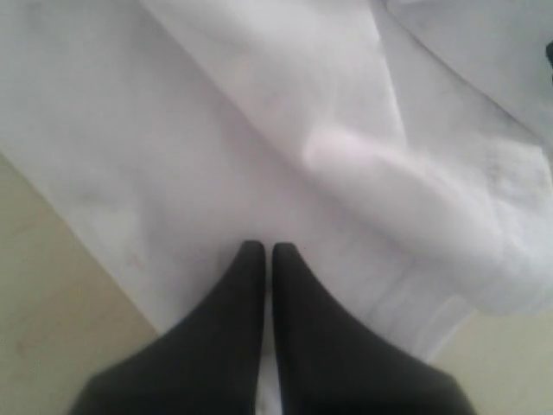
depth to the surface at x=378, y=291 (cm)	14.3
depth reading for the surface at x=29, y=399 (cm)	11.1
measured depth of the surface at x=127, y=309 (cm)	12.0
